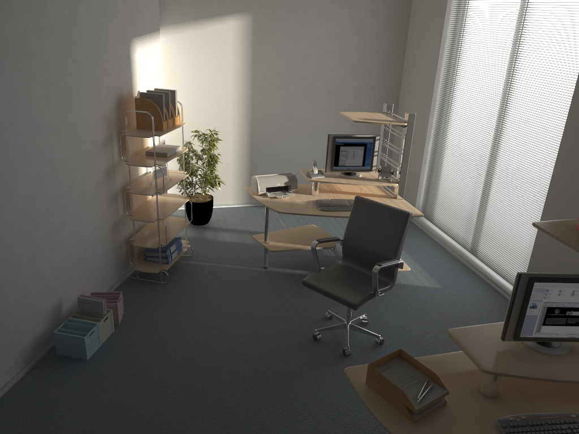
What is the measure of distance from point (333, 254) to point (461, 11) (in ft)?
9.43

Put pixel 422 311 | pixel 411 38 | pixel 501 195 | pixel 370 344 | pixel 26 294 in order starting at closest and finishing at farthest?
pixel 26 294, pixel 370 344, pixel 422 311, pixel 501 195, pixel 411 38

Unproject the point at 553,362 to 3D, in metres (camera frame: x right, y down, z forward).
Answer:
(1.26, 0.70, 2.39)

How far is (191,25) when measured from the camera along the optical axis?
218 inches

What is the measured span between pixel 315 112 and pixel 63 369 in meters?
4.14

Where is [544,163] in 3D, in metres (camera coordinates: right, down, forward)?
(2.16, -0.45, 4.24)

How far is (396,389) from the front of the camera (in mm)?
2250

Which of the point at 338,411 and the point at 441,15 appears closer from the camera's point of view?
the point at 338,411

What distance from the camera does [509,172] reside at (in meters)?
4.67

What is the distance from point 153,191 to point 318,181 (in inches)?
59.9

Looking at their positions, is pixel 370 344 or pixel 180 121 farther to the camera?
pixel 180 121

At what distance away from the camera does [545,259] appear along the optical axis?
4.19 meters

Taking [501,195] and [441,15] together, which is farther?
[441,15]

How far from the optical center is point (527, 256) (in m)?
4.50

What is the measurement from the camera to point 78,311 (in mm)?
3793

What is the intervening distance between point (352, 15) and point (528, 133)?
2.64m

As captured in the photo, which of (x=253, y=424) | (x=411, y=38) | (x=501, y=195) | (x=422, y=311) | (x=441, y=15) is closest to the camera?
(x=253, y=424)

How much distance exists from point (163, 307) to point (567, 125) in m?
3.57

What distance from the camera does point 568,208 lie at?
12.9 ft

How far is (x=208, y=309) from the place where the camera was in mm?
4248

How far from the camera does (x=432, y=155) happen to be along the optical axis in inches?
233

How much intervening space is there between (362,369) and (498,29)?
12.1 ft

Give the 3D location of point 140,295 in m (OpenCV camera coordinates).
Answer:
(-1.31, 0.69, 4.40)
